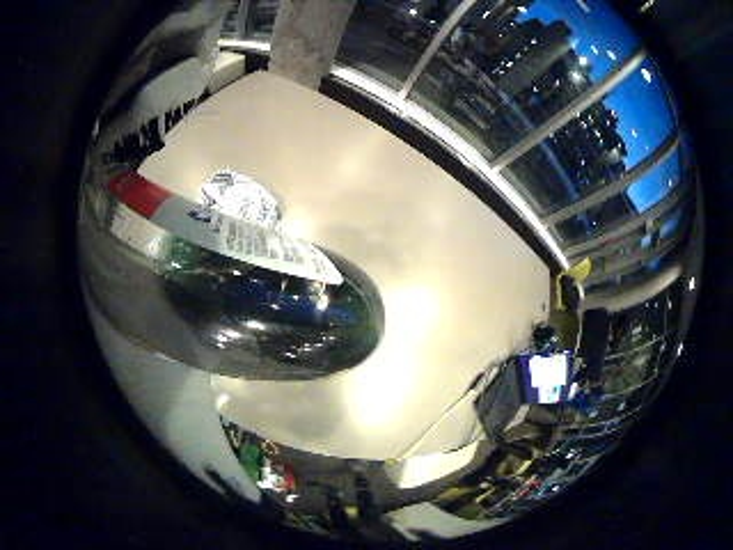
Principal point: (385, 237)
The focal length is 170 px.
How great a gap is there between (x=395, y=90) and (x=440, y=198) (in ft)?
5.102

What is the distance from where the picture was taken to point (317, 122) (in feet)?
1.474

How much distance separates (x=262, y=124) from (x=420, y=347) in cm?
73.5

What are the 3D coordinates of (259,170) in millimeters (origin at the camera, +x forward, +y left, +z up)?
(337, 314, 145)

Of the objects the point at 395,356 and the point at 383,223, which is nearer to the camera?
the point at 395,356

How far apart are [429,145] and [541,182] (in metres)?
1.467

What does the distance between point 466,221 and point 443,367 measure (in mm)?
467

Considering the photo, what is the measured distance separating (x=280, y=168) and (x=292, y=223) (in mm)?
150

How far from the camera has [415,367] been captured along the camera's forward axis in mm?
336

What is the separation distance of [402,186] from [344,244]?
24.8 cm

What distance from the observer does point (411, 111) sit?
1341 mm

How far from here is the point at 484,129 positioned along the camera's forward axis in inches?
58.89

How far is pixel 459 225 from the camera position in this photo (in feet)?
1.829

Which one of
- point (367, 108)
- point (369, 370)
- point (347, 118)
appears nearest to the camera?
point (369, 370)

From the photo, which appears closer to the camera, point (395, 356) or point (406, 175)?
point (395, 356)

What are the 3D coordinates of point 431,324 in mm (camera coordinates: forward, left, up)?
(397, -105, -237)

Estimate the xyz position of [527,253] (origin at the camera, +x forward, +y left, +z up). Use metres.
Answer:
(0.740, -0.715, -0.116)

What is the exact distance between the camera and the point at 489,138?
5.078ft

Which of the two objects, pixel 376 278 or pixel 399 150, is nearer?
pixel 376 278

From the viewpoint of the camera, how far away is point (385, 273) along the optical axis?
397 mm

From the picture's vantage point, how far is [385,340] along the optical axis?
1.112ft

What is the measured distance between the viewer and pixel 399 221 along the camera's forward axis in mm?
463

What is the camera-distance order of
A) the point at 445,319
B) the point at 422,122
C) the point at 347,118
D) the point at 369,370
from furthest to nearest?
1. the point at 422,122
2. the point at 347,118
3. the point at 445,319
4. the point at 369,370
